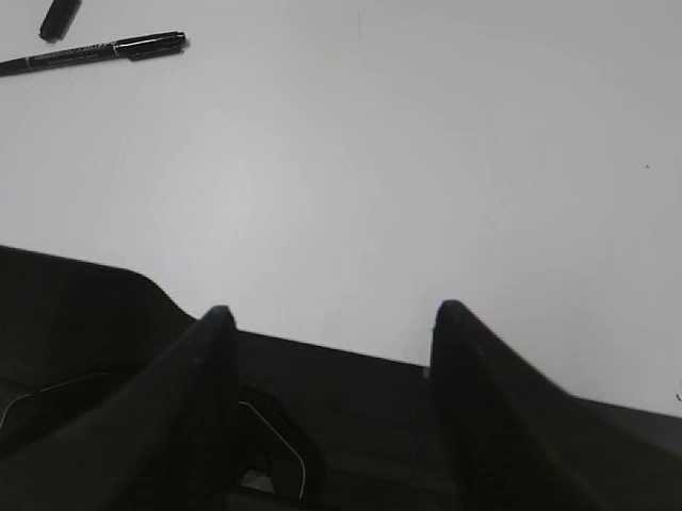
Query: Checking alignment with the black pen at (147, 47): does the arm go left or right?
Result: left
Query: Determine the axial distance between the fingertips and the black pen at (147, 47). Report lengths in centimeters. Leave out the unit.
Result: 29.9
